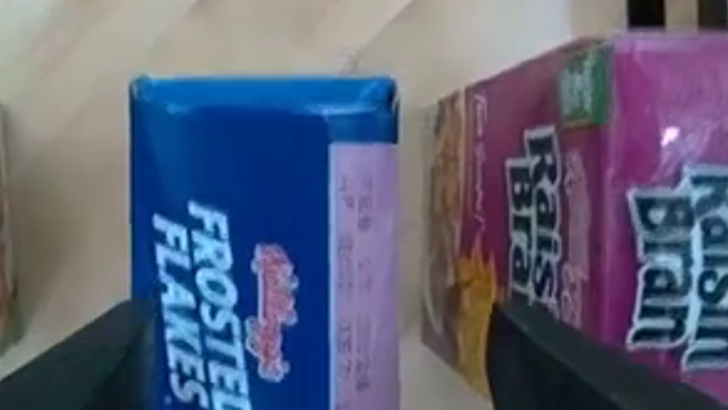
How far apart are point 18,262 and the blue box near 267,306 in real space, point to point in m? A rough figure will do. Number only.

0.15

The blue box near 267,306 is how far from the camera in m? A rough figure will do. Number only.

0.11

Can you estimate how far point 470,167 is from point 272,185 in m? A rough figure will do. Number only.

0.10

